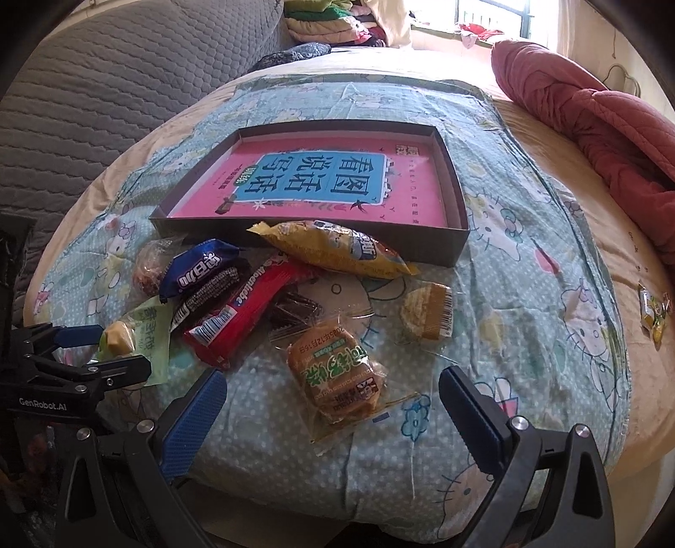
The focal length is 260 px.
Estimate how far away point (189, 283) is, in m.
0.163
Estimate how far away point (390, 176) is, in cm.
25.9
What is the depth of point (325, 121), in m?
0.311
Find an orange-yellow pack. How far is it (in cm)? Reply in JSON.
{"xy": [329, 246], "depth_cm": 16.7}
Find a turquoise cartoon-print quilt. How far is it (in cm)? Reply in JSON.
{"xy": [538, 337], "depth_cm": 14.7}
